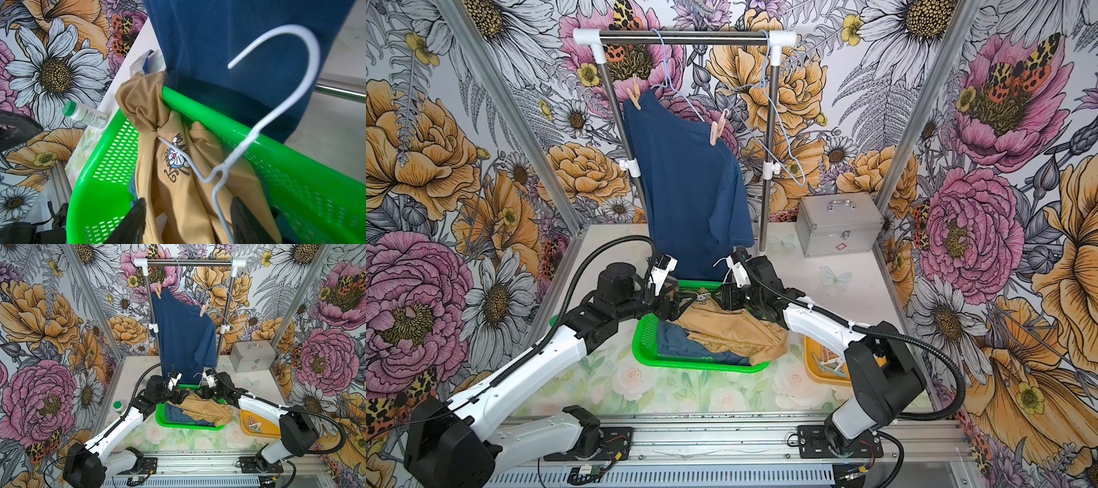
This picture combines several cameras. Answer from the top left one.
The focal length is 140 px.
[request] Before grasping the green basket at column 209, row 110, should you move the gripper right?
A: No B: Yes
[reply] B
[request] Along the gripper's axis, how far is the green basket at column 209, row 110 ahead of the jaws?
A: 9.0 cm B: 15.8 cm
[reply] A
